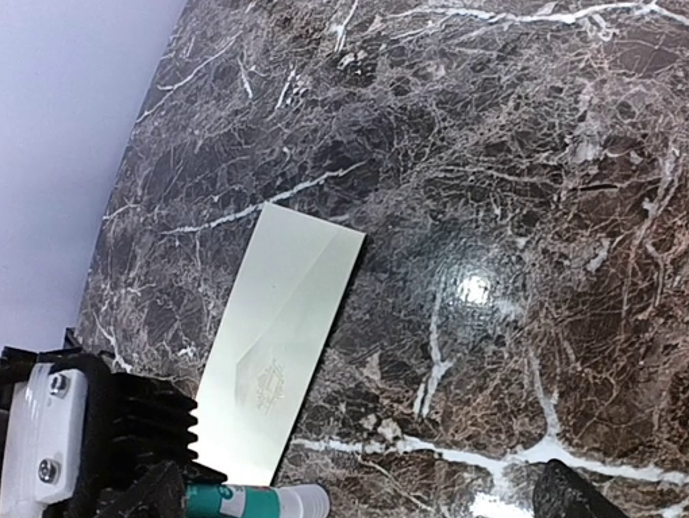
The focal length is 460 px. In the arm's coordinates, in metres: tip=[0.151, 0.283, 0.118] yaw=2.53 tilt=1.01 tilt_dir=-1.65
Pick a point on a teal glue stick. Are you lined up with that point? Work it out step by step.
Teal glue stick: at (257, 507)
Going straight down, the gripper lands at: (527, 451)
Offset right in the picture ≈ -0.121 m
Offset up in the picture ≈ -0.028 m
Picture right, in the arm's axes = (cos(yaw), sin(yaw)) = (cos(2.53), sin(2.53)) = (-0.819, 0.574)
Picture up, in the arm's axes = (-sin(yaw), cos(yaw)) = (-0.574, -0.819)
Move = offset right × picture right + offset up × picture up = -0.121 × (-0.819, 0.574) + (-0.028) × (-0.574, -0.819) = (0.115, -0.047) m
Goal = tip + move = (0.151, 0.283) + (0.115, -0.047) = (0.266, 0.236) m
Distance to move = √(0.115² + (-0.047)²) = 0.124 m
Lined up (within 0.02 m)? 0.124 ≥ 0.02, so no
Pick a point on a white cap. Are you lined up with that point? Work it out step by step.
White cap: at (305, 505)
Going straight down, the gripper lands at: (527, 451)
Offset right in the picture ≈ -0.116 m
Offset up in the picture ≈ -0.029 m
Picture right, in the arm's axes = (cos(yaw), sin(yaw)) = (cos(2.53), sin(2.53)) = (-0.819, 0.574)
Picture up, in the arm's axes = (-sin(yaw), cos(yaw)) = (-0.574, -0.819)
Move = offset right × picture right + offset up × picture up = -0.116 × (-0.819, 0.574) + (-0.029) × (-0.574, -0.819) = (0.112, -0.043) m
Goal = tip + move = (0.151, 0.283) + (0.112, -0.043) = (0.263, 0.240) m
Distance to move = √(0.112² + (-0.043)²) = 0.120 m
Lined up (within 0.02 m)? 0.120 ≥ 0.02, so no
